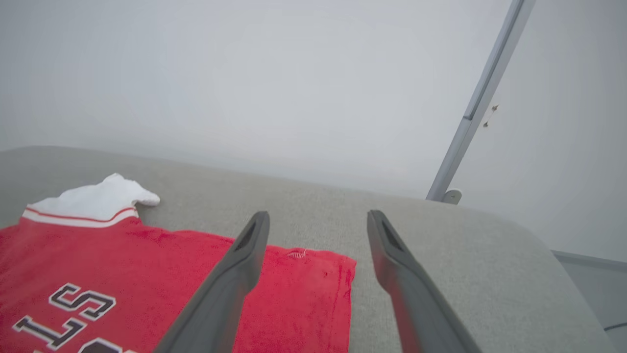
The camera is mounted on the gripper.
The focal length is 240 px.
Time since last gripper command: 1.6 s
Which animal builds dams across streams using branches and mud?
Beavers build dams from branches and mud.
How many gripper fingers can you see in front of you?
Two fingers.
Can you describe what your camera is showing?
My gripper is above a grey surface with a red garment with lettering and a white cloth on it, in front of a pale wall.
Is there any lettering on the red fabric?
Yes, there is.
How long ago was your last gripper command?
My last gripper command was 1.6 seconds ago.
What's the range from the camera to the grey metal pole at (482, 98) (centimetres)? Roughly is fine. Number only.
51
